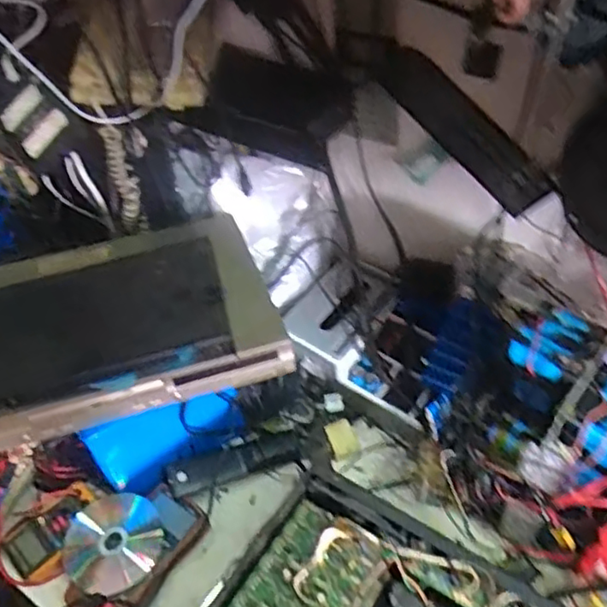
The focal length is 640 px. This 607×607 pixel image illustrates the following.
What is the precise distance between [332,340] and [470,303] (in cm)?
18.3

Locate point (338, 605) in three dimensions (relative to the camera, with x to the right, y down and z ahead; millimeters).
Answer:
(33, 290, 611)

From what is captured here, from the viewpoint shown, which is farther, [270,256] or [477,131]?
[270,256]

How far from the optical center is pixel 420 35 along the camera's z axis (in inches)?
25.86

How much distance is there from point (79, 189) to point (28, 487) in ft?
1.322

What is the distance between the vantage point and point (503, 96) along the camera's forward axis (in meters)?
0.628

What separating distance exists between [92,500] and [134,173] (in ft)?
1.330

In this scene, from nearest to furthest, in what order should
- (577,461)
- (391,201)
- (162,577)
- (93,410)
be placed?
1. (577,461)
2. (93,410)
3. (162,577)
4. (391,201)

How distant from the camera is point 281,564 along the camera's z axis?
652mm

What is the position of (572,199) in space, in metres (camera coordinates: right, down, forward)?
(0.241, -0.093, 0.570)

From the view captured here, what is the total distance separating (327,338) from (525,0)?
1.756 ft

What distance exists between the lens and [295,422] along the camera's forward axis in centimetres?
86.4

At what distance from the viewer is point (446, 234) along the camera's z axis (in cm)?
84.9

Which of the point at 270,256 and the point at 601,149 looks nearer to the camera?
the point at 601,149

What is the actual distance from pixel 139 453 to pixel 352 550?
0.908 ft

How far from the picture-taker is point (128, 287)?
2.272 feet

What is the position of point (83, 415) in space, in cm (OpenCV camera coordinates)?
(-22.5, 11.5, 65.1)

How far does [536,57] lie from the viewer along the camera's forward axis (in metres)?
0.580

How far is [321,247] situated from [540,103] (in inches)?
14.17

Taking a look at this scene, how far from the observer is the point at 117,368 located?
616 millimetres

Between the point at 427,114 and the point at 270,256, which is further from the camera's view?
the point at 270,256

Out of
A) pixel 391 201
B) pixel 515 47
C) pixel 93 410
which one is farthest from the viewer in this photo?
pixel 391 201

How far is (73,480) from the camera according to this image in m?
0.793
